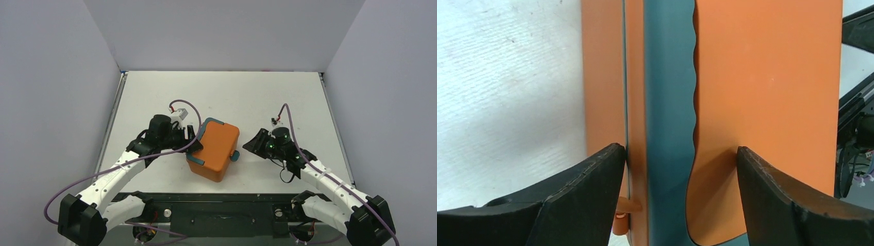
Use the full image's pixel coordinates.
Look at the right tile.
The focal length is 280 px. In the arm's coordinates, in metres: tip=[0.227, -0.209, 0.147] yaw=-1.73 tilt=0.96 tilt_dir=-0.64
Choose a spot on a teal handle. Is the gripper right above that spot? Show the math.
Teal handle: at (668, 89)
Where the gripper would land: (679, 150)
Error right in the picture ≈ -0.016 m
Error up in the picture ≈ 0.032 m
Picture right, in the arm's axes = (cos(yaw), sin(yaw)) = (cos(-1.73), sin(-1.73)) = (-0.159, -0.987)
Picture up, in the arm's axes = (-sin(yaw), cos(yaw)) = (0.987, -0.159)
Move = error right × picture right + error up × picture up = -0.016 × (-0.159, -0.987) + 0.032 × (0.987, -0.159) = (0.034, 0.011) m
Goal = tip + move = (0.227, -0.209) + (0.034, 0.011) = (0.261, -0.198) m
Distance to move = √(0.034² + 0.011²) = 0.036 m
Lined up (within 0.02 m)? 0.036 ≥ 0.02, so no
